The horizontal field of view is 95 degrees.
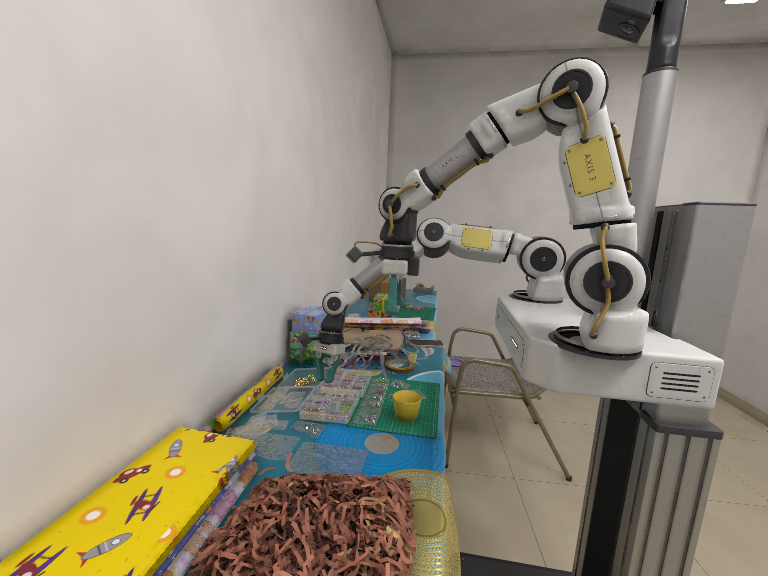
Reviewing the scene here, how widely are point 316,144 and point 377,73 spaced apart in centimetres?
136.4

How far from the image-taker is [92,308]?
527 mm

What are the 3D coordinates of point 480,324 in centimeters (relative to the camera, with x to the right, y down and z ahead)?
(85.8, 32.5, 311.3)

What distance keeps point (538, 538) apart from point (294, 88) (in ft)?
6.362

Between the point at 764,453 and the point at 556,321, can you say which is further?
the point at 764,453

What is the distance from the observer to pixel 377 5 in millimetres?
2220

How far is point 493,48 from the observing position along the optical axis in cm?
268.9

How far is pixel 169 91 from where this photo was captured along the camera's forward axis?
2.107 feet

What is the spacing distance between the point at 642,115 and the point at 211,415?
3.587 feet

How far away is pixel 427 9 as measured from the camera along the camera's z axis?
223.9 centimetres

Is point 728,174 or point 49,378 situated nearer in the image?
point 49,378

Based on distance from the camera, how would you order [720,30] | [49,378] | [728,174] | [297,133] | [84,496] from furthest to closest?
1. [728,174]
2. [720,30]
3. [297,133]
4. [84,496]
5. [49,378]

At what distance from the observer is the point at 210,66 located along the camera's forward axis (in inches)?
29.35

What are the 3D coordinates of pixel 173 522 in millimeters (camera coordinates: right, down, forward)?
(-307, 342, 511)

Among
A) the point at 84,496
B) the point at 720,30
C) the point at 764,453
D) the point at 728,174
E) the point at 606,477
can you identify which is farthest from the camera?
the point at 728,174

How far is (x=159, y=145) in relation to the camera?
0.628m

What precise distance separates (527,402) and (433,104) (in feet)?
7.816

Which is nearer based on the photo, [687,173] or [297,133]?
[297,133]

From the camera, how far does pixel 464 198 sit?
9.692ft

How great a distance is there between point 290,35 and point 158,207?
799mm

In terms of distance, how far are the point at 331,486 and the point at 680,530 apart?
658 mm

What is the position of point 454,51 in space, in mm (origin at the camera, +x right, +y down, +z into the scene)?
(556, -1865, 2761)

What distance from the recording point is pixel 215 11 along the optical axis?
749mm
